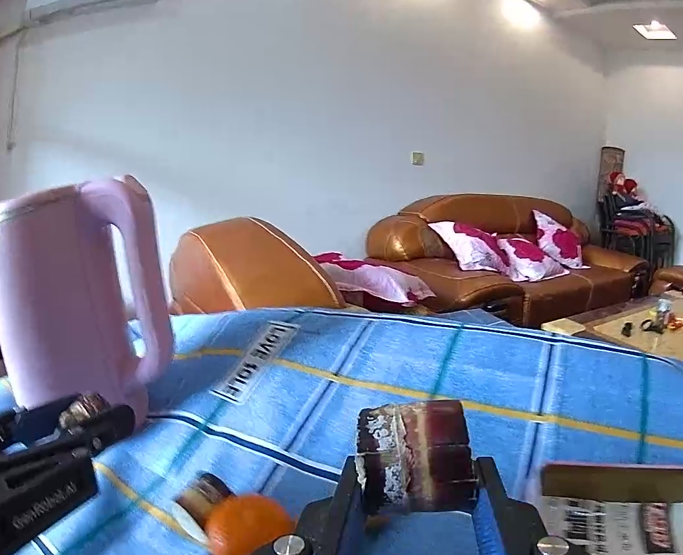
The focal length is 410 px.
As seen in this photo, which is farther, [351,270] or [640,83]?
[640,83]

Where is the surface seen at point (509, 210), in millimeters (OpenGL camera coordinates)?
(1189, 526, -2759)

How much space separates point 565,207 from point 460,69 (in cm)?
152.2

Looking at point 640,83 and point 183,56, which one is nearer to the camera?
point 183,56

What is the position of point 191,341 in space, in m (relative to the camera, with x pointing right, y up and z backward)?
(-0.162, -0.061, -0.412)

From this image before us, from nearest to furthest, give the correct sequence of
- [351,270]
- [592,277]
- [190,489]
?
[190,489]
[351,270]
[592,277]

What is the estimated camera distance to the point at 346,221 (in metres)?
2.525

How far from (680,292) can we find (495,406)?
3.137 m

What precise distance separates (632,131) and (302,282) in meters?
4.140

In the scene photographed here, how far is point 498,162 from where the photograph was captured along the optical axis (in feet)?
9.757

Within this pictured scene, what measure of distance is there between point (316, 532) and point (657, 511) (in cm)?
22.1

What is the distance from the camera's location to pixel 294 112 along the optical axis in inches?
88.67

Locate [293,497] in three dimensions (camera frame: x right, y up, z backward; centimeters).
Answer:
(-3.4, -13.1, -22.1)

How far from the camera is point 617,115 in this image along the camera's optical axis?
3447 millimetres

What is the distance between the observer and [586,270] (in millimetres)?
2509

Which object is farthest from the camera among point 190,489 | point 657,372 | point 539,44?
point 539,44

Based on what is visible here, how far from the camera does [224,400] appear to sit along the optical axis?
30.7 cm

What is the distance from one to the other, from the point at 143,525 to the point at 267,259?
961mm

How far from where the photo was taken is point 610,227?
319.9 centimetres

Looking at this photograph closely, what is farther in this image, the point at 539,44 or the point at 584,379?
the point at 539,44

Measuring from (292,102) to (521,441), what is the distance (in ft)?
7.703

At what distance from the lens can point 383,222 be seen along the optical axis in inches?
101.26

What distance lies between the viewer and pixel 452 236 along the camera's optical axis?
7.390 feet
